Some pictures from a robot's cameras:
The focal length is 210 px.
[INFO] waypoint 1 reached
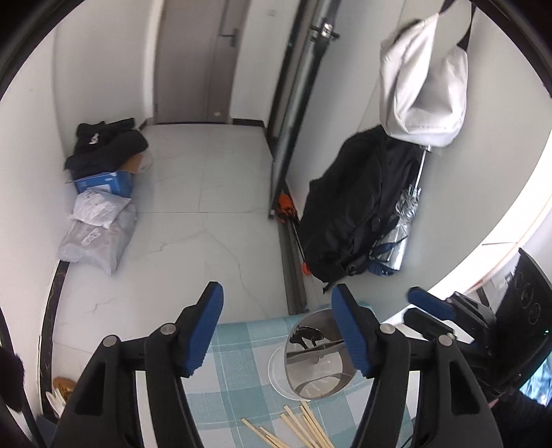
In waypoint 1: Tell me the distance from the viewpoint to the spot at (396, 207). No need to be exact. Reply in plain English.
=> Around 41 cm.
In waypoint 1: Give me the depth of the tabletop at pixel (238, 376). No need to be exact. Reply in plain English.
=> Around 30 cm.
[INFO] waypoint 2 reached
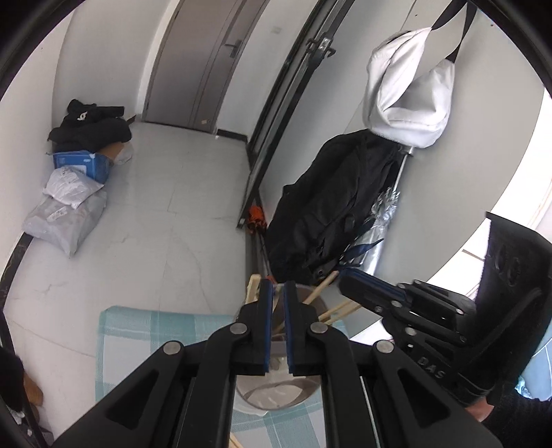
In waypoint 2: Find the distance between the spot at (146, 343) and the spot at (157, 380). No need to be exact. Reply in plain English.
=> Close to 26 cm.
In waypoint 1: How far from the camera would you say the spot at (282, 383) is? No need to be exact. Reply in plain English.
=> The depth is 26 cm.
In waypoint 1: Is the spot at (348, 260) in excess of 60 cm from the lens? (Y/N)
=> N
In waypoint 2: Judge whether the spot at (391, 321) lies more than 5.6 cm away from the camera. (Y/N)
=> Y
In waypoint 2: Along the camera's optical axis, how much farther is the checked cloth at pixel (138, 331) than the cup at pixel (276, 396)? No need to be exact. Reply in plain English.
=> 7 cm more distance.
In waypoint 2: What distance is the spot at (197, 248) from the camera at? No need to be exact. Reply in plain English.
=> Estimated at 93 cm.
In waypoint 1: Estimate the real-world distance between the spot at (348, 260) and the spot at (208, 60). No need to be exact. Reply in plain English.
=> About 216 cm, straight-line.
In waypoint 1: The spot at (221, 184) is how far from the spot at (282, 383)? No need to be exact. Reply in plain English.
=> My estimate is 123 cm.
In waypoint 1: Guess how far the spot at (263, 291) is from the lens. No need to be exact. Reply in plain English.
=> It's about 89 cm away.
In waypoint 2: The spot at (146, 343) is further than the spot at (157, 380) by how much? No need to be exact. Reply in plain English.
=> Roughly 19 cm.
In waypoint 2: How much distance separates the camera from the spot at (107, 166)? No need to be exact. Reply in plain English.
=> Close to 90 cm.
